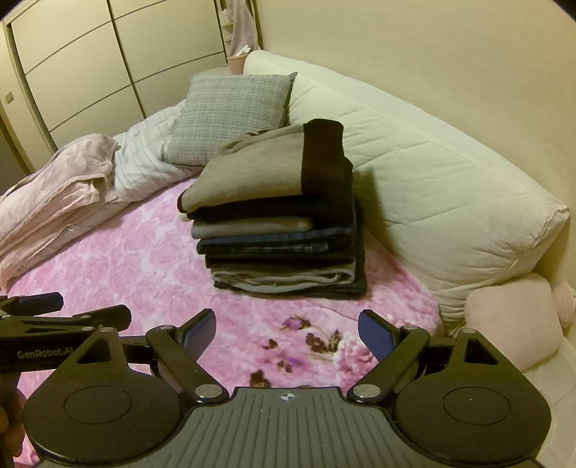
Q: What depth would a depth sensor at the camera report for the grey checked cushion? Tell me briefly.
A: It's 80.0 cm away.
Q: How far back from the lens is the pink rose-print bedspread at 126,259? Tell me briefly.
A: The depth is 73.2 cm.
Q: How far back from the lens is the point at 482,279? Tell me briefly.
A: Around 41.1 cm.
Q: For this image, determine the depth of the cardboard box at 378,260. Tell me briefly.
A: I don't see any cardboard box in this image.
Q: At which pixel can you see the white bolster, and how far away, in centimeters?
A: 432,202, 45.4 cm
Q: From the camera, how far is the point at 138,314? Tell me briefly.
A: I'd say 60.4 cm.
